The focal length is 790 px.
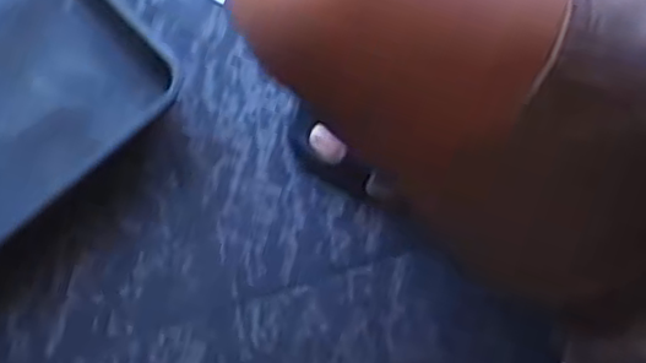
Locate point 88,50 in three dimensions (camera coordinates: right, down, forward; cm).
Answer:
(-22.2, -12.4, 72.6)

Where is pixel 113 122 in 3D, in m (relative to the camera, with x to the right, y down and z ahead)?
(-0.189, -0.053, 0.695)

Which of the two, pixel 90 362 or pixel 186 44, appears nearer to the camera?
pixel 90 362

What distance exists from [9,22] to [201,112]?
0.682ft

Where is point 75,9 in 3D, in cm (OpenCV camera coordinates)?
(-24.1, -16.8, 73.9)

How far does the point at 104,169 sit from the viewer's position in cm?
69.1

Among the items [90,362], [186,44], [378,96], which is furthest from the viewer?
[186,44]

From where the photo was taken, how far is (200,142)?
2.388 ft

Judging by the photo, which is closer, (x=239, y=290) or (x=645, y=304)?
(x=645, y=304)

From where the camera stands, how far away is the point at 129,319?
68.0 centimetres

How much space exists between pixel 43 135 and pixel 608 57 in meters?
0.50

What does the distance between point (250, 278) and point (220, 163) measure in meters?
0.11

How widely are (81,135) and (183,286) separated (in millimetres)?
164

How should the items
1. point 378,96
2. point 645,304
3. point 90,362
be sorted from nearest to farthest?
point 378,96
point 645,304
point 90,362

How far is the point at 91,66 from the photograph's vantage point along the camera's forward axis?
72.1cm

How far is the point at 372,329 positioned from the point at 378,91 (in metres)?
0.39

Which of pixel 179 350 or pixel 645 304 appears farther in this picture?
pixel 179 350

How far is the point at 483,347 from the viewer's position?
72.5 centimetres

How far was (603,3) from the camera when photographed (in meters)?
0.39

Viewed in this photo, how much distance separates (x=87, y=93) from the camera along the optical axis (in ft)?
2.34

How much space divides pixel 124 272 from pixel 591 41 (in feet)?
1.48

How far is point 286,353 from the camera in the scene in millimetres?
692

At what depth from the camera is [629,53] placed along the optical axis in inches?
15.39
